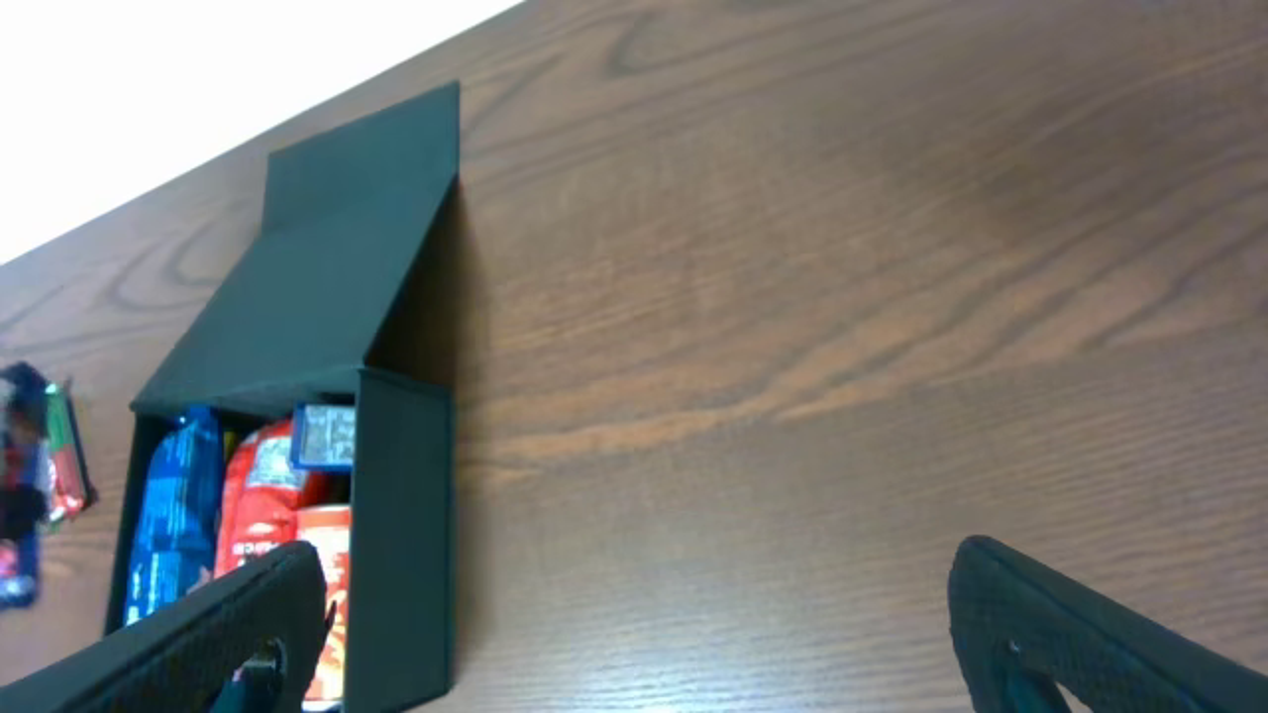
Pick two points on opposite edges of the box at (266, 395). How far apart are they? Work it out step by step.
Physical size ≈ 20.9 cm
Edges: (140, 394), (449, 397)
Size in pixels = √((449 - 140)² + (397 - 394)²) = 309 px
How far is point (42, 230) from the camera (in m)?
0.679
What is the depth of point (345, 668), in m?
0.309
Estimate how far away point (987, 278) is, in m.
0.311
